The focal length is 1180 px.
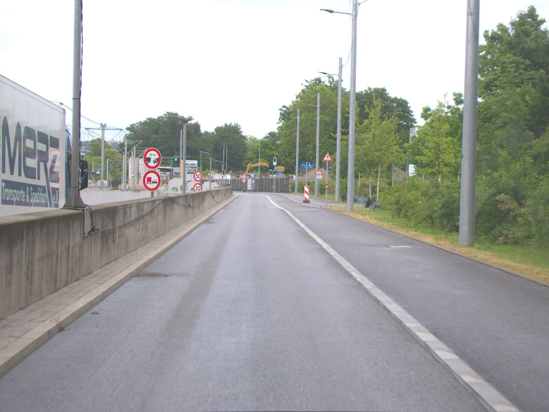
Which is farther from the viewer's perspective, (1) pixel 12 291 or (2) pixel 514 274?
(2) pixel 514 274

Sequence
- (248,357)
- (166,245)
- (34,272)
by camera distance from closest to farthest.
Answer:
(248,357), (34,272), (166,245)

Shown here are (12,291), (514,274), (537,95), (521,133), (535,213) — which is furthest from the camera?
(537,95)

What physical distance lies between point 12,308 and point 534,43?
36.3 metres

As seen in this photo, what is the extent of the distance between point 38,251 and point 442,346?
4736 millimetres

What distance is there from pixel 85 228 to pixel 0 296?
5.09 metres

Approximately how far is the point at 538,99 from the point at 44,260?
27.5m

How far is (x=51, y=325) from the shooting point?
1122cm

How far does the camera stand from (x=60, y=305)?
12621 millimetres

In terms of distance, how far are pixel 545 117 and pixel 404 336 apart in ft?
87.1

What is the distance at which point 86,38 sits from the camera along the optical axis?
55.3 ft

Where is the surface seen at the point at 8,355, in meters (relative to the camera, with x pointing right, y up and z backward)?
(-2.10, -1.17, -9.29)

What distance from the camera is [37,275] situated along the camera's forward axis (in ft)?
42.1

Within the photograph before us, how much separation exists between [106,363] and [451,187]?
29890mm

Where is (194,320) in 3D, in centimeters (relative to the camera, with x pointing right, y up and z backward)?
(-84, -119, -1234)

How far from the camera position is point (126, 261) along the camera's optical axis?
19222mm

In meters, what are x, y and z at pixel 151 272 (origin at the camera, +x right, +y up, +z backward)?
(-1.92, -1.03, -18.43)

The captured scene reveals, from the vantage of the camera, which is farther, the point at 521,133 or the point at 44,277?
the point at 521,133

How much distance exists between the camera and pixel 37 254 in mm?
12790

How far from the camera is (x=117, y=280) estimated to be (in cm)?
1600

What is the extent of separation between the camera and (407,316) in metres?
12.8

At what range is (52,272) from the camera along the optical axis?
44.9 feet

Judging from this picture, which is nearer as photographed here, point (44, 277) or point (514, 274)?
point (44, 277)
